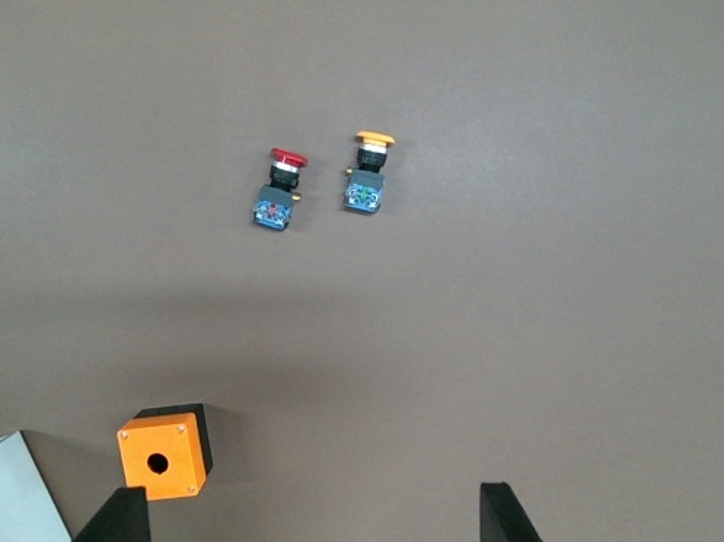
In the wrist camera view, aligning the jaws with the red-capped button at 281,155 takes a move of 0.054 m to the left and 0.146 m up.
The remaining forward travel before the fingers are even with the red-capped button at 281,155 is 0.415 m.
